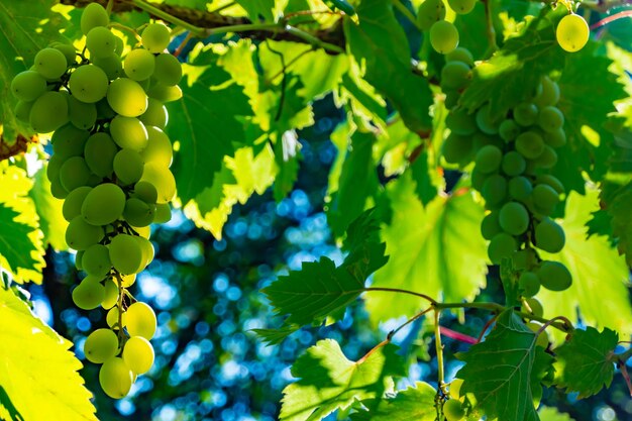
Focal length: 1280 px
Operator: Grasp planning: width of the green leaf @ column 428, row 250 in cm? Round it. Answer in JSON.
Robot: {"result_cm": 11}
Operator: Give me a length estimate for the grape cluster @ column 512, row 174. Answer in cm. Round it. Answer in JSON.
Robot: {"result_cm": 15}
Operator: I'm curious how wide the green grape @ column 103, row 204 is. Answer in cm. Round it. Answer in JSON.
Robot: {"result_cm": 2}
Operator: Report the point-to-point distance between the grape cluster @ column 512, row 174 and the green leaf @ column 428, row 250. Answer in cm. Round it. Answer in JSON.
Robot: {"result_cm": 24}
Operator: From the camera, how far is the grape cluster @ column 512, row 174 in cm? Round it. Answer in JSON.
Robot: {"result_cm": 73}
